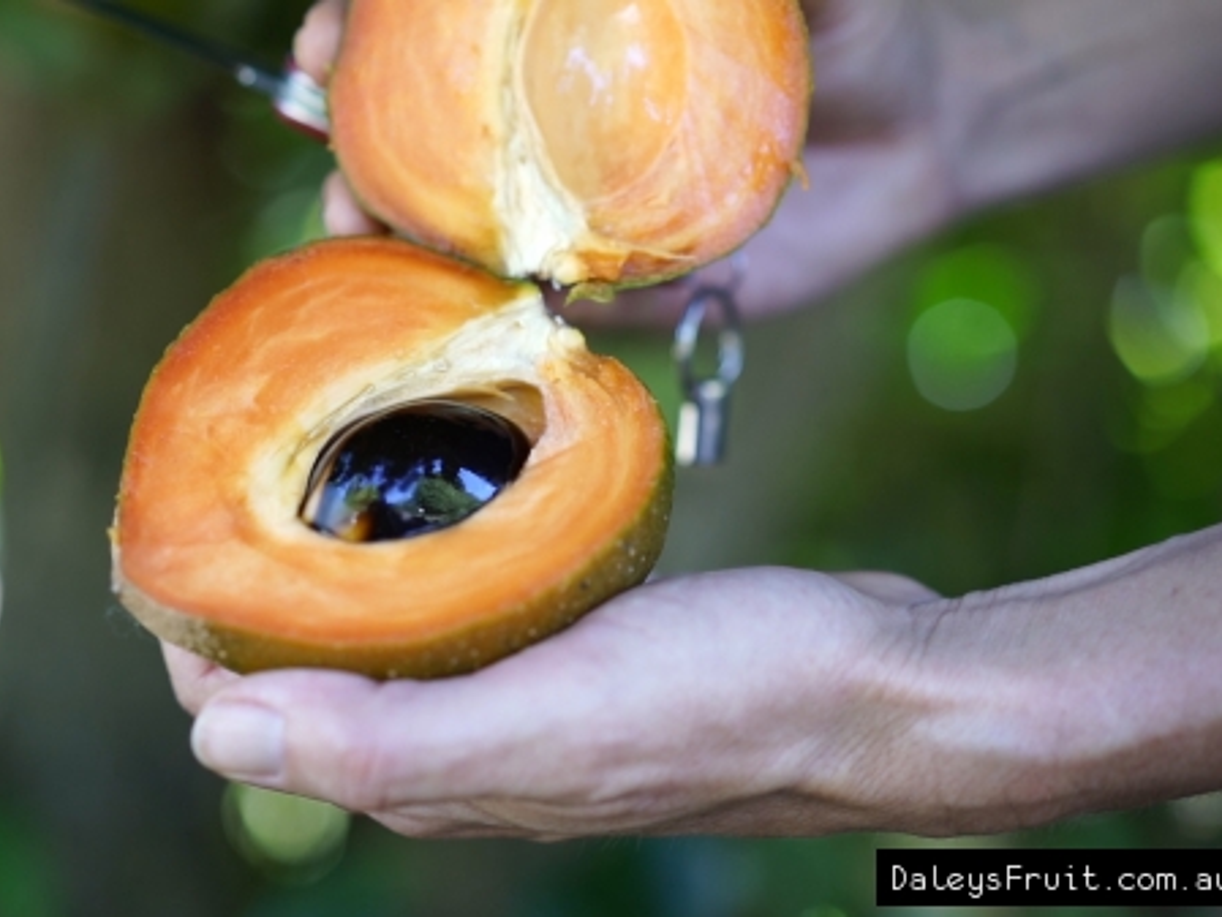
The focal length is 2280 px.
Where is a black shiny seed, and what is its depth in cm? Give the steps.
Position in the image: (412, 472)
Edge pixels: (303, 507), (523, 436)
Size in the image = sqrt((523 - 303)^2 + (507 - 436)^2) = 231 px
Real size ≈ 4.2 cm
Depth = focal length * real size / size in the image = 2280 * 4.2 / 231 = 41.5 cm
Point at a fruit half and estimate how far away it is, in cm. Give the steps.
Position in the image: (352, 376)
Edge pixels: (123, 485), (662, 453)
Size in the image = sqrt((662 - 123)^2 + (485 - 453)^2) = 540 px
Real size ≈ 9.7 cm
Depth = focal length * real size / size in the image = 2280 * 9.7 / 540 = 41.0 cm
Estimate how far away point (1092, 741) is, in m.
0.391
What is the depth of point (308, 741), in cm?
36.2
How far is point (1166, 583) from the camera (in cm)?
40.0
